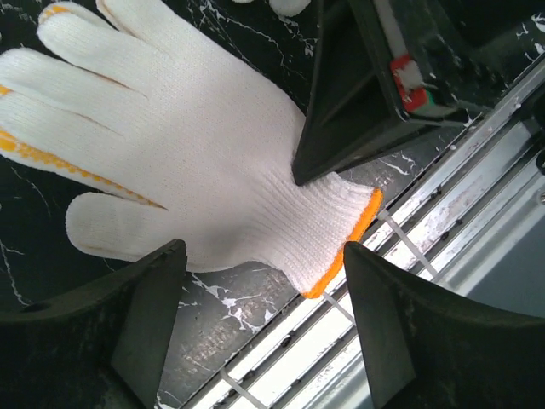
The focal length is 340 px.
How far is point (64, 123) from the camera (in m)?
0.19
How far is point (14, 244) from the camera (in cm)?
20.6
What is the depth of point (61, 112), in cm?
19.3
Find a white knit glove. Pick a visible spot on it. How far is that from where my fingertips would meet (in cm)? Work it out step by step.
Where the fingertips would meet: pixel (264, 249), depth: about 14.9 cm
White knit glove: pixel (152, 117), depth: about 20.2 cm
Forward = object depth - fingertip depth = 20.2 - 14.9 = 5.3 cm
Right of the fingertips: about -6.9 cm
Down from the fingertips: about -7.3 cm
Distance = sqrt(forward^2 + right^2 + down^2) = sqrt(5.3^2 + (-6.9)^2 + (-7.3)^2) = 11.4 cm
